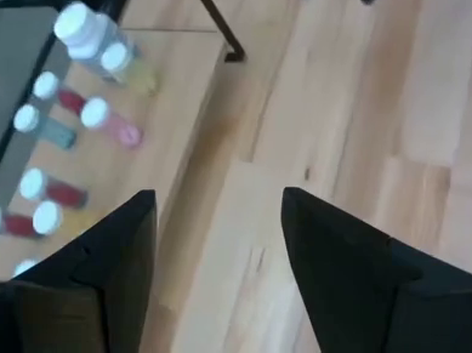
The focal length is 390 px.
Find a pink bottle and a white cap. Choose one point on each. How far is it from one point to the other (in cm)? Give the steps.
Pink bottle: at (101, 120), depth ≈ 33.3 cm
White cap: at (47, 217), depth ≈ 31.9 cm
Difference in the image plane ≈ 8.9 cm
Depth difference = 33.3 - 31.9 = 1.4 cm
Distance = √(difference in the image plane² + depth difference²) = √(8.9² + 1.4²) = 9.0 cm
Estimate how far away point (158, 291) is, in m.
0.367
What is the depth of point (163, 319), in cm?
35.5
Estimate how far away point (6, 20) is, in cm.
233.3
